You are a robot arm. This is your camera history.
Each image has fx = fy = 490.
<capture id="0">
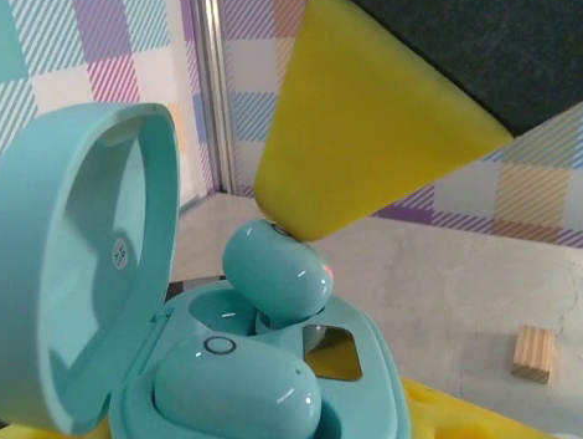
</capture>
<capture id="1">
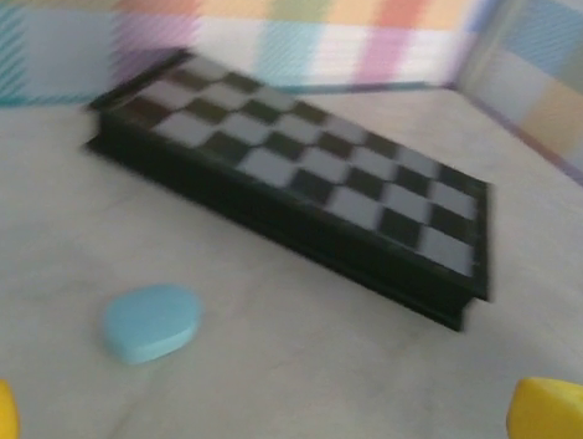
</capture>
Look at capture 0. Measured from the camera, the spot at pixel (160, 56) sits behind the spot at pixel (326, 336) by 666 mm.
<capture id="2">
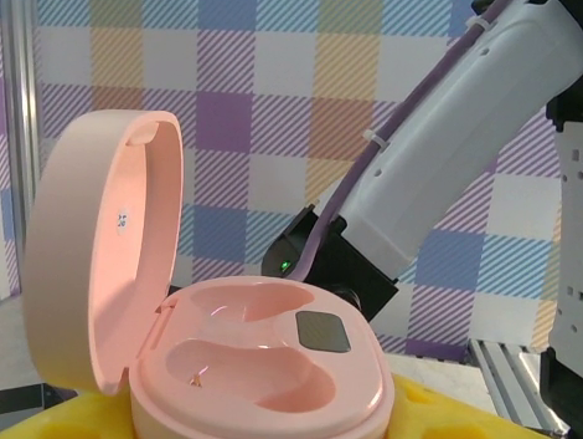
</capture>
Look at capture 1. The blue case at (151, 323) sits 285 mm from the camera.
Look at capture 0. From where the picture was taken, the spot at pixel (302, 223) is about 87 mm away.
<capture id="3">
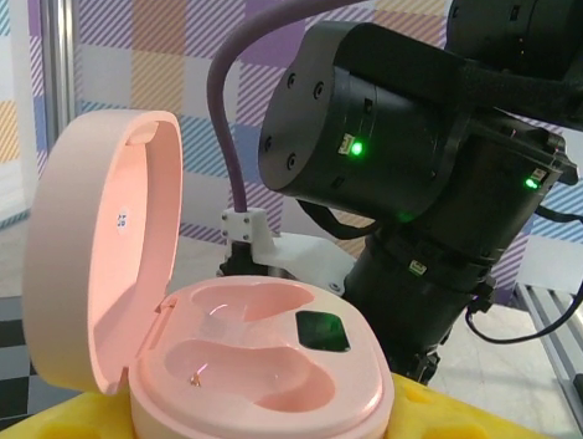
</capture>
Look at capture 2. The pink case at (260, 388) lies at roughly 73 mm from the camera.
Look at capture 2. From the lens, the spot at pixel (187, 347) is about 75 mm away.
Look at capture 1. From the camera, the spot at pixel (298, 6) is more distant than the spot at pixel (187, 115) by 148 mm.
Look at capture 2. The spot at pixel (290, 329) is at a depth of 83 mm.
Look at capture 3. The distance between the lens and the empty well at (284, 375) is 74 mm.
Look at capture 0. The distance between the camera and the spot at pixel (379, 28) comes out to 64 mm.
